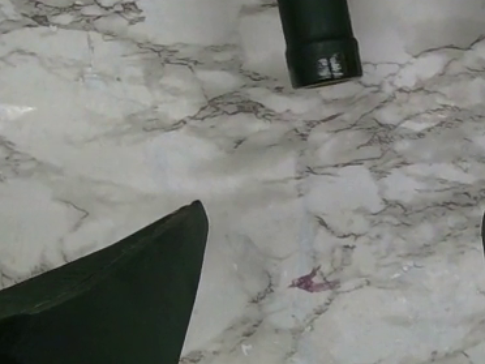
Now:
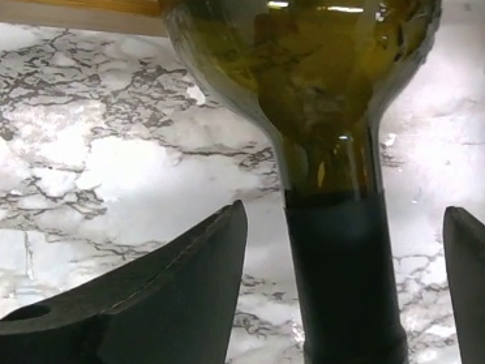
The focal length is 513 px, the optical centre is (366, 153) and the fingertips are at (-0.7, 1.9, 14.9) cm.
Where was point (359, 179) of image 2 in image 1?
out of view
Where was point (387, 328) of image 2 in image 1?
[341, 21]
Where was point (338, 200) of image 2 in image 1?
out of view
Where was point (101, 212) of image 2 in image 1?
[141, 19]
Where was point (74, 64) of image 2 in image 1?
out of view
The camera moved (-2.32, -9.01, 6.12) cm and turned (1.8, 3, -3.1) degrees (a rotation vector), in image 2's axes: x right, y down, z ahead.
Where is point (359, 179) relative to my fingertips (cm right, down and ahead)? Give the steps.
Match in image 1: out of view, so can't triangulate
Depth by eye: about 13.1 cm
Right of the camera = (x - centre x) * depth / focal length = (359 - 366) * 13.1 / 513 = -0.2 cm
Down from the camera = (y - centre y) * depth / focal length = (179 - 153) * 13.1 / 513 = 0.7 cm
Offset = (right, down, depth) - fingertips = (-0.2, 0.7, 13.1) - (-0.7, 1.9, 14.9) = (0.5, -1.2, -1.8) cm
Between the fingers? no
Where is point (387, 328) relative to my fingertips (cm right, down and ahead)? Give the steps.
Match in image 1: (341, 21)
Lens distortion: small
Corrected for the turn = (341, 21) rotated by (-1.8, -3, 3.1) degrees = (321, 36)
Parallax in y = 36 - 328 = -292 px
Pixels from centre = 36 - 153 = -117 px
Depth = (focal length * move down - pixels from centre * move ahead) / parallax = (513 * (-9.01) - (-117) * 6.12) / (-292) = (-4622.13 - (-716.04)) / (-292) = -3906.09 / (-292) = 13.4 cm
Right of the camera = (x - centre x) * depth / focal length = (387 - 366) * 13.4 / 513 = 0.5 cm
Down from the camera = (y - centre y) * depth / focal length = (328 - 153) * 13.4 / 513 = 4.6 cm
Offset = (right, down, depth) - fingertips = (0.5, 4.6, 13.4) - (-0.7, 1.9, 14.9) = (1.2, 2.7, -1.5) cm
Between the fingers? maybe
